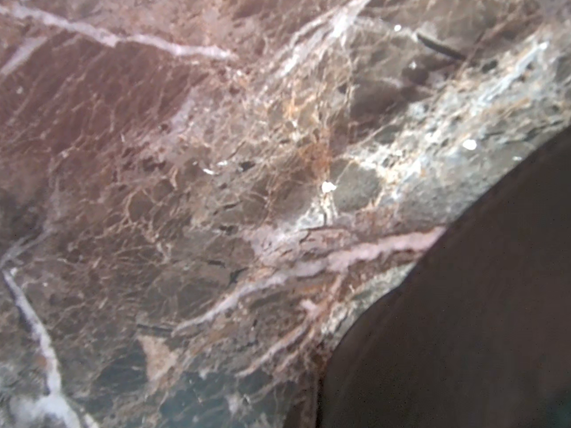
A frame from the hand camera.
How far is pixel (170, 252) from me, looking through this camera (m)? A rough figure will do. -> Estimated at 0.10 m.
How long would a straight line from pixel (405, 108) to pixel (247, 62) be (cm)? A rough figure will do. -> Roughly 5 cm.
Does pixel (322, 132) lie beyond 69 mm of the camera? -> Yes
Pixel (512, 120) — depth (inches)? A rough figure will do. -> Approximately 3 in.
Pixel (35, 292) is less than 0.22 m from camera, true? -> Yes
